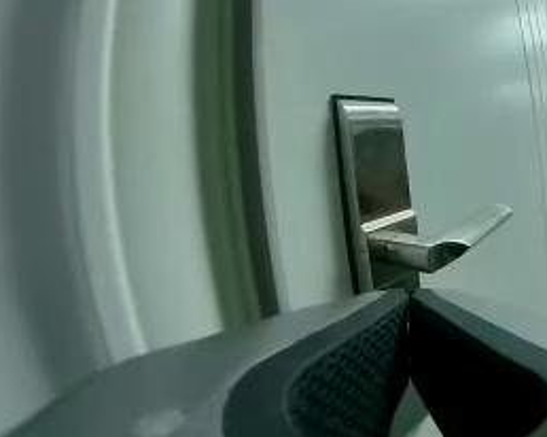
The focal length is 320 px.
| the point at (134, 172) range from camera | 192 millimetres. |
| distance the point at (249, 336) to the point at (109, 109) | 152 millimetres. |
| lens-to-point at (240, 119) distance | 211 millimetres. |
